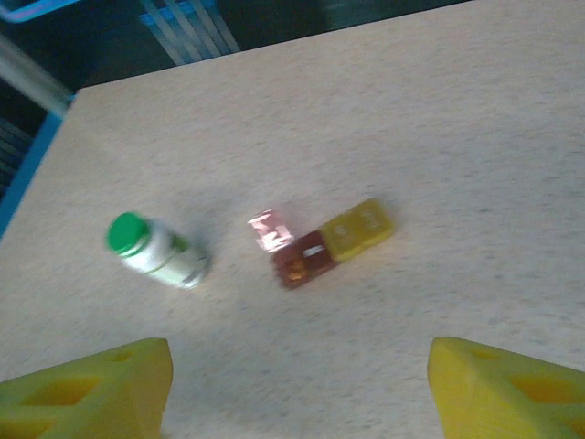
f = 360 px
Q: How far should the jaws open to grab the green cap near (129, 229) in millimeters? A rough figure will do. Just the number.
A: 38
Q: Looking at the white bottle near (153, 251), how wide is it in millimeters? A rough figure will do. Just the number.
A: 48
Q: Longest side of the white bottle near (153, 251) — how long in millimeters? A rough figure will do. Just the number.
A: 109
Q: Camera distance of the white bottle near (153, 251) in millimeters? A rough figure will do. Just the number.
A: 329
Q: Tell me the distance between the camera and the green cap near (129, 229). Give it in millimeters. A rough figure will do. Just the number.
A: 319
